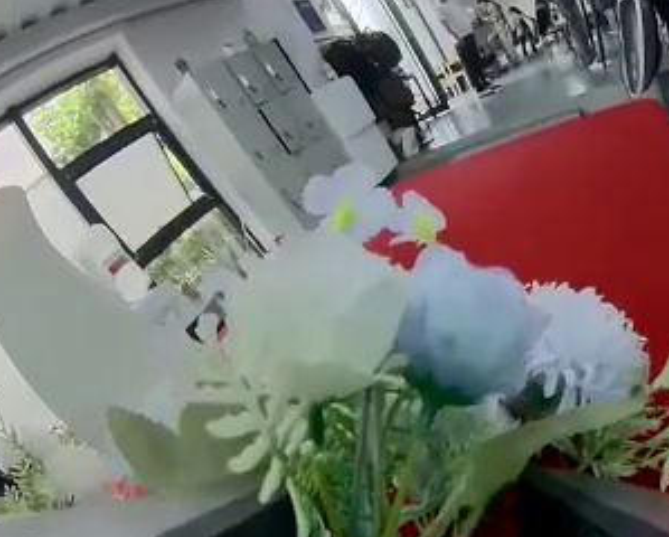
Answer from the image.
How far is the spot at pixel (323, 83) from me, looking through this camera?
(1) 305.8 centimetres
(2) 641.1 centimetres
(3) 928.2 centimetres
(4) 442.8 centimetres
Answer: (1) 305.8 centimetres
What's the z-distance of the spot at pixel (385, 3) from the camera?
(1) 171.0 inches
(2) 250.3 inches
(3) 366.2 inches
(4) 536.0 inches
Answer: (1) 171.0 inches
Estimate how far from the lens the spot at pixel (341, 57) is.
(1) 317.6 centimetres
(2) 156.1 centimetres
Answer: (1) 317.6 centimetres
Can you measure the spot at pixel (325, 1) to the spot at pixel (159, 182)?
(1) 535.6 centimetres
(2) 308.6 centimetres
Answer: (2) 308.6 centimetres
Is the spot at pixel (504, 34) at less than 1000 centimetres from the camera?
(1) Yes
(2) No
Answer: (1) Yes
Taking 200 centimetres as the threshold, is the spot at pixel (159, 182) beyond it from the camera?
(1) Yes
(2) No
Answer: (1) Yes
